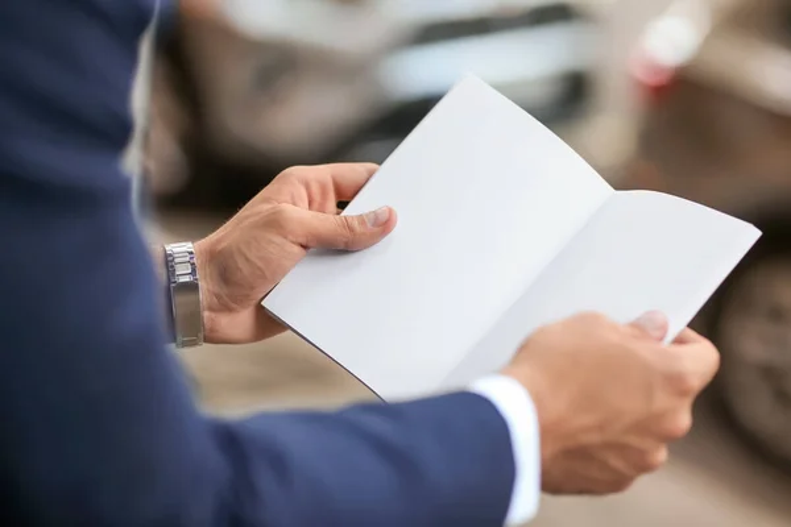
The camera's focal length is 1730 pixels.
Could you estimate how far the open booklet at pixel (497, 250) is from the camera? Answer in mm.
949 mm
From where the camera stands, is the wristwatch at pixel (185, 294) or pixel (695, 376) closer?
pixel (695, 376)
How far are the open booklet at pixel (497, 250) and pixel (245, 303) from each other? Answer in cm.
17.6 cm
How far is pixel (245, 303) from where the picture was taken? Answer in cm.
104.2 cm
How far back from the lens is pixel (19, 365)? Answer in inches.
27.2 in
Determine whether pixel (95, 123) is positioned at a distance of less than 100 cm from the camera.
yes
